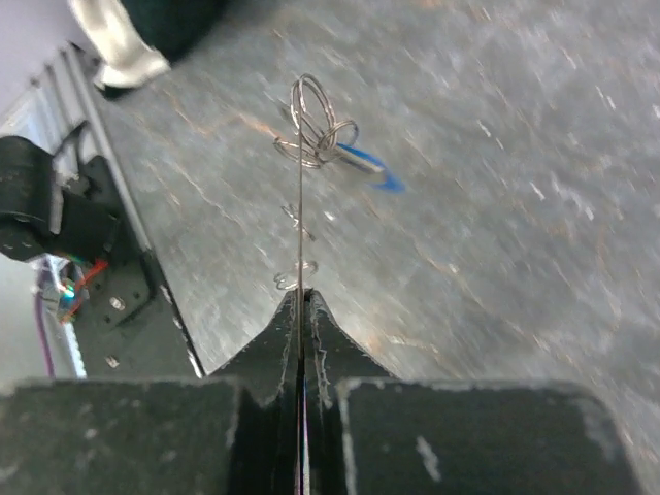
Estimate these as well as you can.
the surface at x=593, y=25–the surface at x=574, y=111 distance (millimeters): 67
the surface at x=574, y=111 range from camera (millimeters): 308
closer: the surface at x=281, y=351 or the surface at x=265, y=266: surface at x=281, y=351
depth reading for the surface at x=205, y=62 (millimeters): 465
